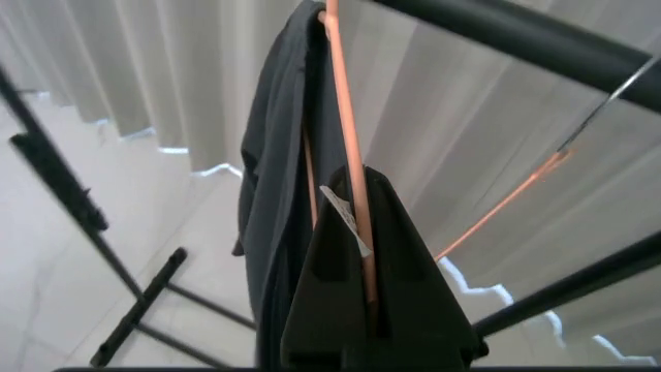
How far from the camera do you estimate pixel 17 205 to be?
116.7cm

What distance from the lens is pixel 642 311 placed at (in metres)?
1.014

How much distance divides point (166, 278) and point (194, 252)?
125 millimetres

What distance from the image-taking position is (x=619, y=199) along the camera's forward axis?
812mm

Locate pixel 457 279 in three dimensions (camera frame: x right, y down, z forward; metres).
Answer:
(0.502, 0.364, 1.304)

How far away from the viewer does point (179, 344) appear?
3.323ft

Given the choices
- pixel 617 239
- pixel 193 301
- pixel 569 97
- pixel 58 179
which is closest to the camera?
pixel 58 179

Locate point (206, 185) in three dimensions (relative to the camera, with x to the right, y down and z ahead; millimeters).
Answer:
(-502, -4, 1366)

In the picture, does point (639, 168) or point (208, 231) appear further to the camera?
point (208, 231)

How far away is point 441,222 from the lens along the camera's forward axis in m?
1.105

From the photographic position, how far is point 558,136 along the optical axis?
0.748 meters

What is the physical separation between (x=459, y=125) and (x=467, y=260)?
62.4cm

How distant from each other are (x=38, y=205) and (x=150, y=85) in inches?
23.16

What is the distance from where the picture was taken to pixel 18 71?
1386mm

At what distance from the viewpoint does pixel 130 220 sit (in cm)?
121.8

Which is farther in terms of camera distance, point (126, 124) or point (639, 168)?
point (126, 124)

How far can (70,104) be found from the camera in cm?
144.4

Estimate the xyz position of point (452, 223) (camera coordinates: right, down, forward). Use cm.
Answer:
(40.1, 12.0, 107.7)

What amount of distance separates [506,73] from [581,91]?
0.485ft

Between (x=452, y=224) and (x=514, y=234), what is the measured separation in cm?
18.5

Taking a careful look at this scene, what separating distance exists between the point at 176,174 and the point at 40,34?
0.643 metres

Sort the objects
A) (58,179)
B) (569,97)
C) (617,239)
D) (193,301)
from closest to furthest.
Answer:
(58,179)
(569,97)
(617,239)
(193,301)

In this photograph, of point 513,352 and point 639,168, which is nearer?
point 639,168
